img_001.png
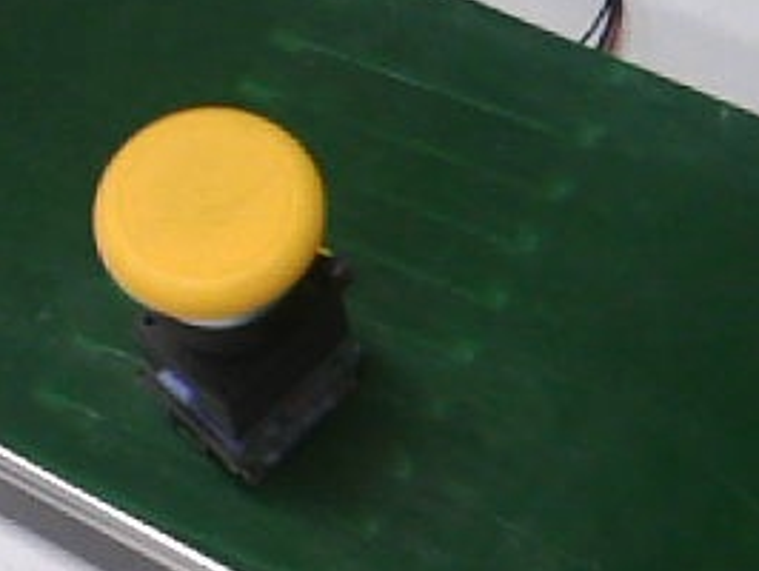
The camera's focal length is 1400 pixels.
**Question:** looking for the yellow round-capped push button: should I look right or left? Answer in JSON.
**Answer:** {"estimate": "left"}

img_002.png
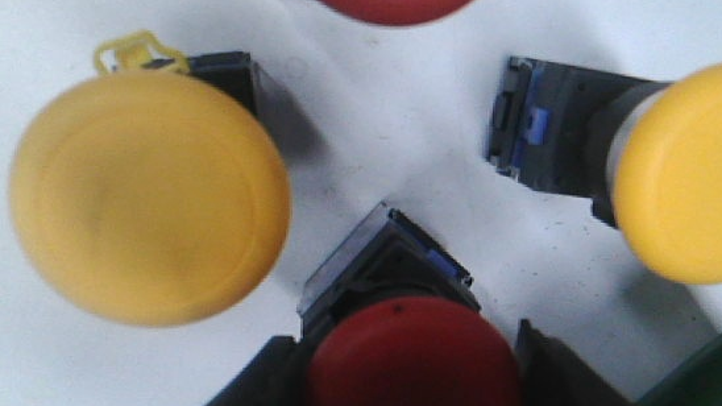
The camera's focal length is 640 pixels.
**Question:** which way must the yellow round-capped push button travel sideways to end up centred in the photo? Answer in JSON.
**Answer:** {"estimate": "right"}

